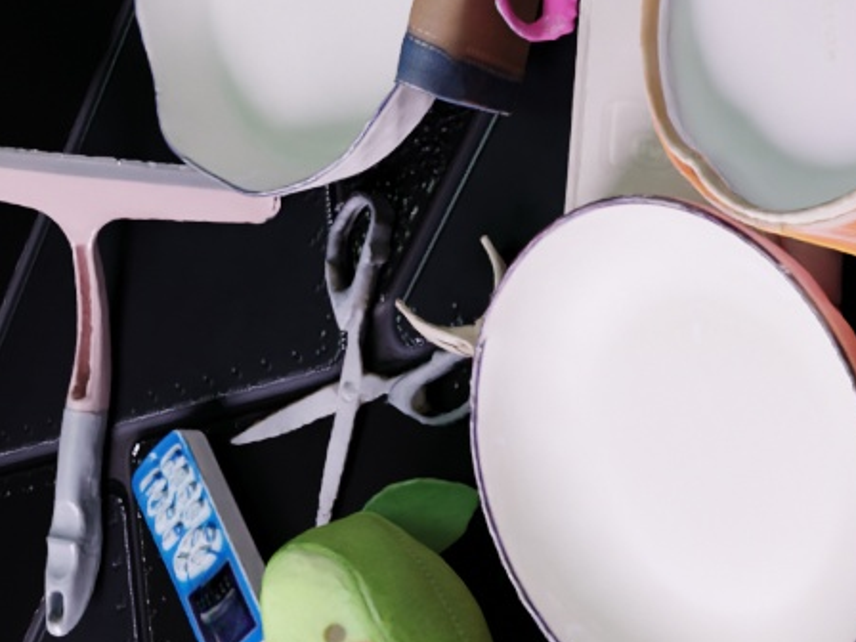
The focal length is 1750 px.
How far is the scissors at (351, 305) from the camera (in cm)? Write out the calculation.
Opposite edges: (362, 193), (316, 523)
Actual span parallel to the image plane ≈ 15.1 cm
Apparent span = √((362 − 316)² + (523 − 193)²) = 333 px
Depth = focal length × actual span ÷ apparent span = 1750 × 15.1 ÷ 333 = 79.4 cm
